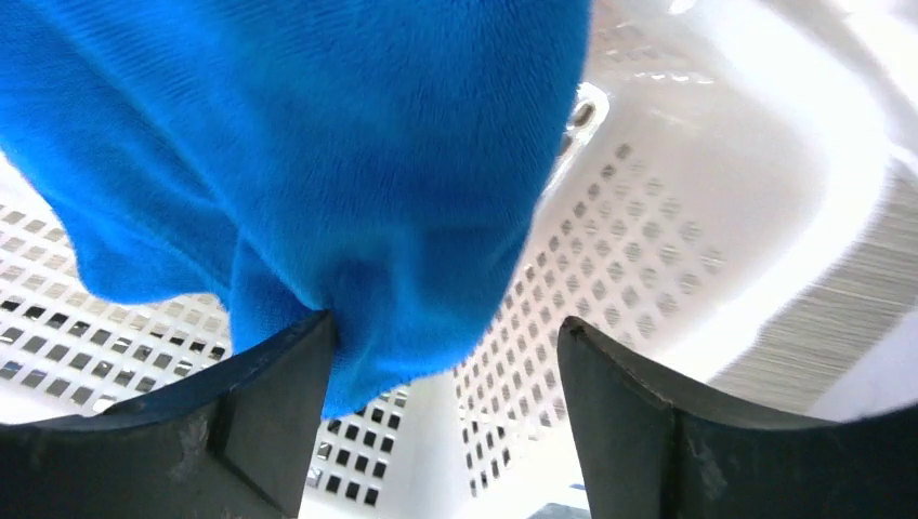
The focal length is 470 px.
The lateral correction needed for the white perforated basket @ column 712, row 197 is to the right.
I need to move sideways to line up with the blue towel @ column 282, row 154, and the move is 36 mm left.
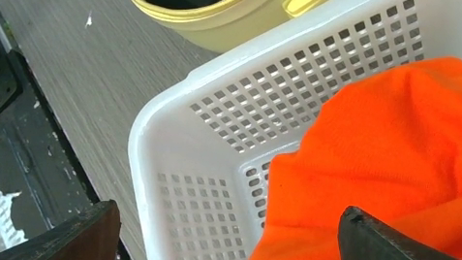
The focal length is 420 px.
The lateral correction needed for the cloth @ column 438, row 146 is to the right.
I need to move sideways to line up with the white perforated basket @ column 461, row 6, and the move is 137 mm right.
